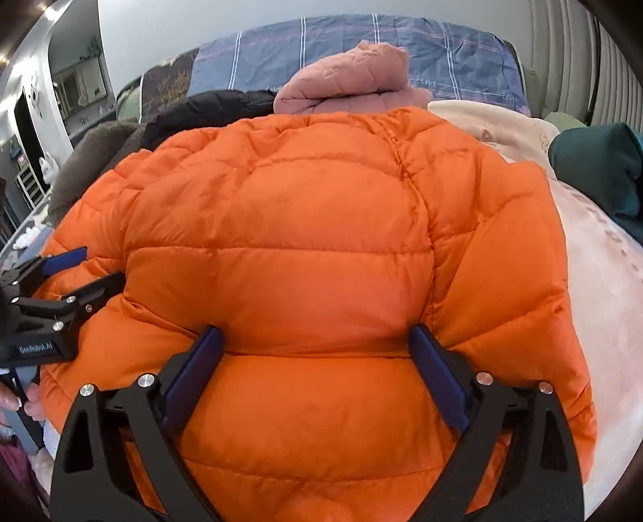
What depth would a depth sensor at the camera report for the spot at (510, 302)?
[a] 76 millimeters
[b] 150 millimeters
a
I'd like the distance from the camera to the spot at (220, 217).
[a] 774 millimeters
[b] 215 millimeters
[c] 408 millimeters
[d] 113 millimeters
d
In this image, which is closer: the spot at (238, 114) or the spot at (261, 188)?
[a] the spot at (261, 188)
[b] the spot at (238, 114)
a
Has the spot at (246, 274) got more than 170 millimeters of space between it and the camera?
[a] Yes
[b] No
b
Measure the straight-line distance from the spot at (246, 274) to the spot at (261, 188).
[a] 22 millimeters
[b] 44 millimeters
b
what is distance between the spot at (467, 343) and the spot at (238, 114)
[a] 1576 millimeters
[b] 3116 millimeters
[c] 403 millimeters
[d] 797 millimeters
c
quick q: the spot at (467, 343) under 200 millimeters from the cam?
[a] Yes
[b] No
a
